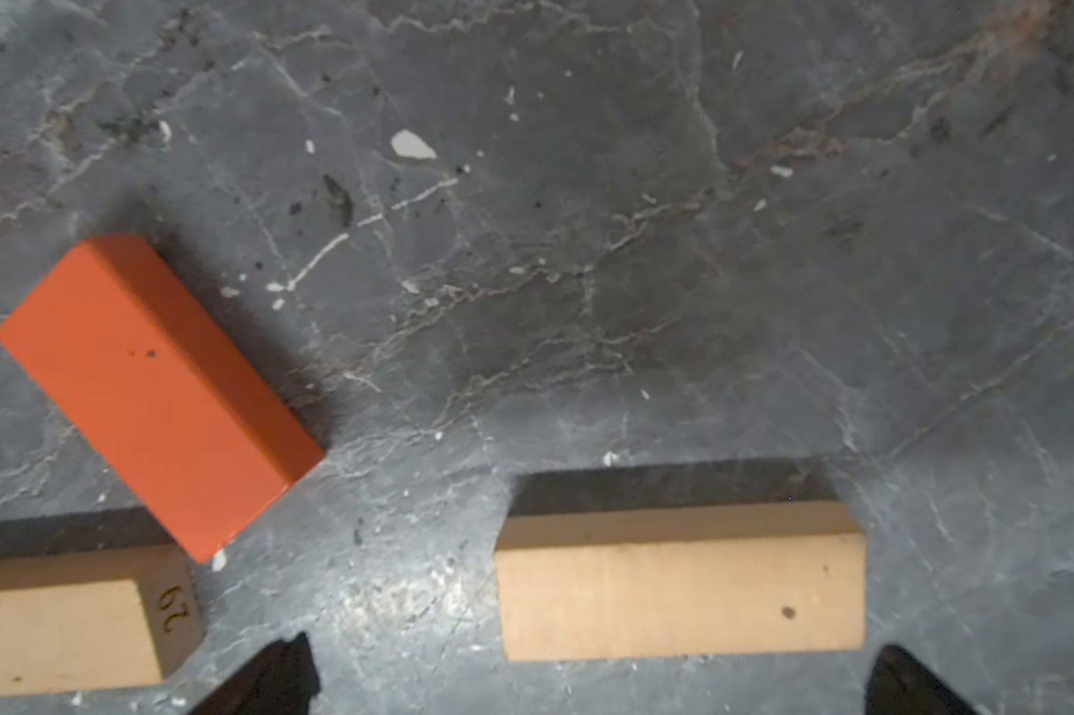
Q: The longer plain tan wooden bar at (x=738, y=579) is how far from the camera? Tell me briefly.
A: Close to 12.0 cm.
Q: How long is the longer plain tan wooden bar at (x=738, y=579) in actual size? Tell me briefly.
A: 7.3 cm or so.
